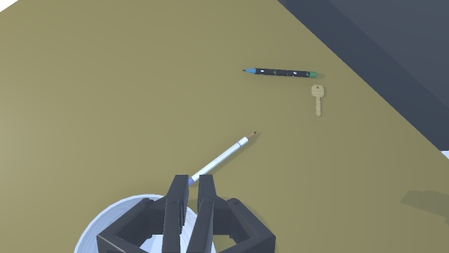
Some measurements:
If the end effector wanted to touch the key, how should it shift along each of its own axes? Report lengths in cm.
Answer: The key is 18.2 cm to the right, 4.8 cm up and 19.6 cm forward.
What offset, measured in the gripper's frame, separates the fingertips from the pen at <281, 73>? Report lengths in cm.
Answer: 12.5 cm to the right, 8.2 cm up and 20.0 cm forward.
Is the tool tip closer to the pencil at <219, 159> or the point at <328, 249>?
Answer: The pencil at <219, 159> is closer.
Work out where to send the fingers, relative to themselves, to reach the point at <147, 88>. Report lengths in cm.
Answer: The fingertips need to go 7.9 cm to the left, 5.9 cm up and 18.3 cm forward.
